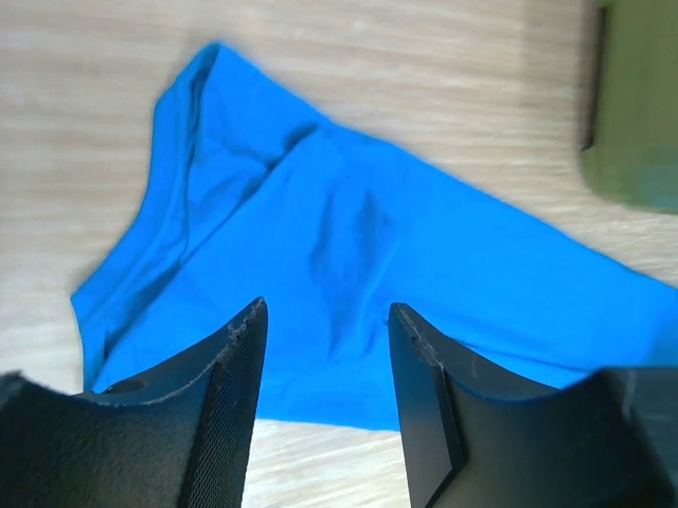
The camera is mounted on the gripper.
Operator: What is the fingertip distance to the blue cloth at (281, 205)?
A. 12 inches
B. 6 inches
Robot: B
